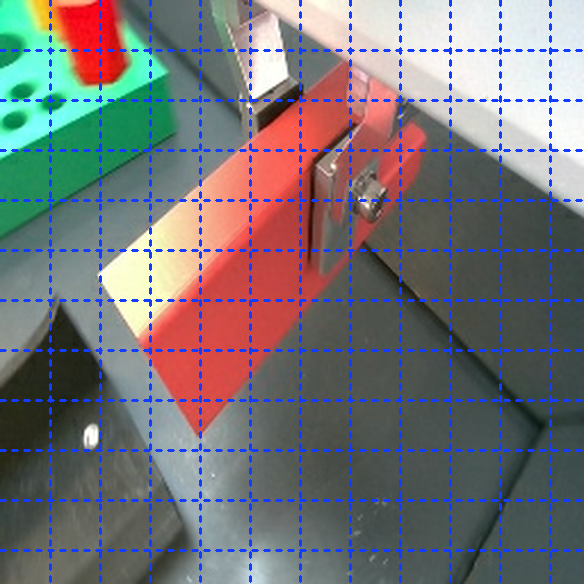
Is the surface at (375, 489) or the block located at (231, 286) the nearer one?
block located at (231, 286)

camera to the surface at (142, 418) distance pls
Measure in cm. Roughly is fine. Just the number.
24

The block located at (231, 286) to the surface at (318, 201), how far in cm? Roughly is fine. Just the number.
4

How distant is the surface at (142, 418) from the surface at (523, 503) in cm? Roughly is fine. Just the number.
24

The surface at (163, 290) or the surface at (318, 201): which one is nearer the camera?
surface at (163, 290)

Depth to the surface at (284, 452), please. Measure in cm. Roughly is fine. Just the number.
23

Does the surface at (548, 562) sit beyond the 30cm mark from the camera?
No

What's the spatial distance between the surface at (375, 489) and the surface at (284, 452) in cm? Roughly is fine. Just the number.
6

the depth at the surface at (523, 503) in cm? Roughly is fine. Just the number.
21

